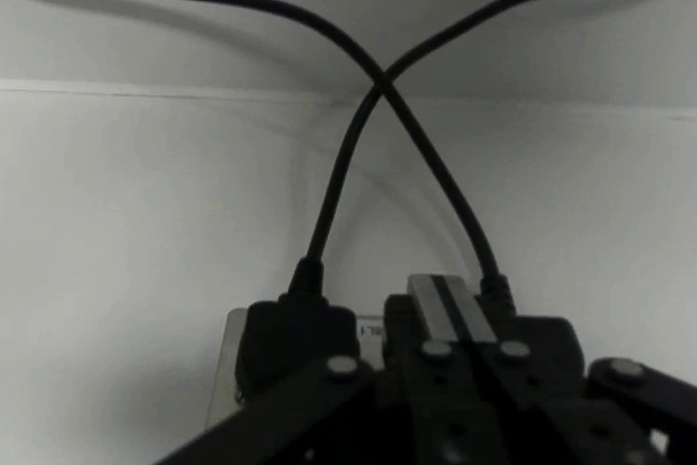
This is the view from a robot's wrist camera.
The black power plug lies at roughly 25 cm from the camera.
